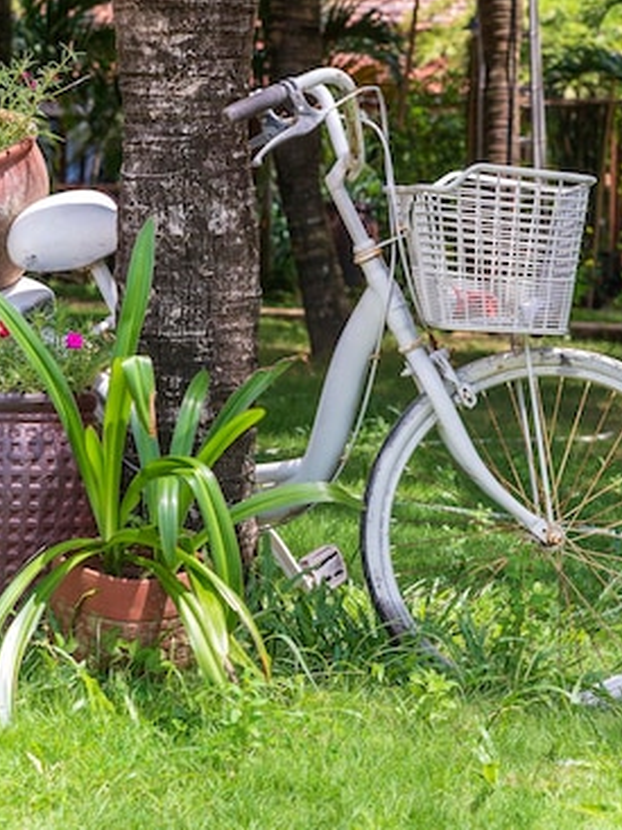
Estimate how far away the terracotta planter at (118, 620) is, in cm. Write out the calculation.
Edge pixels: (49, 610), (180, 620)
True span ≈ 26.9 cm
Span in the image = √((180 − 49)² + (620 − 610)²) = 131 px
Focal length ≈ 1940 px
Distance = focal length × true span / span in the image = 1940 × 26.9 / 131 = 398.4 cm
